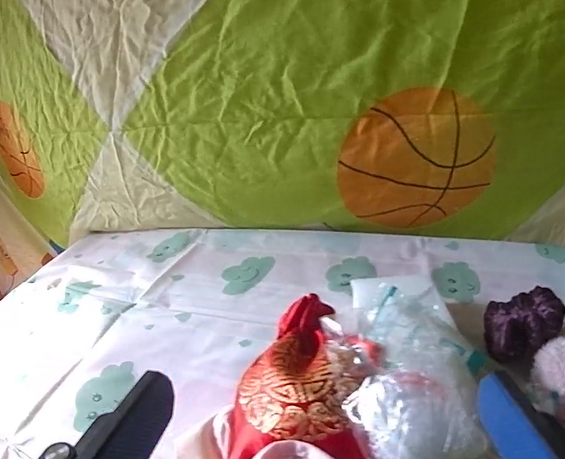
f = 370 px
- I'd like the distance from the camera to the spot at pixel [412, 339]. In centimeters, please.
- 16.6 centimeters.
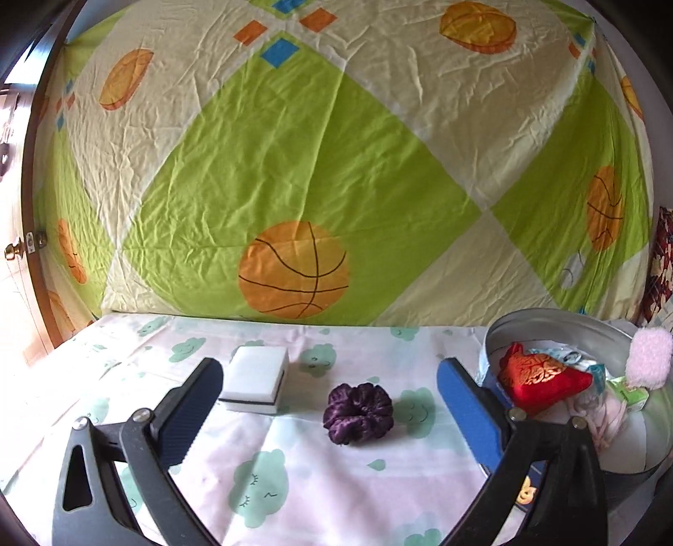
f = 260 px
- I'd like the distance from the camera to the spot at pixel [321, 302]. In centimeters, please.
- 35.1 centimeters.
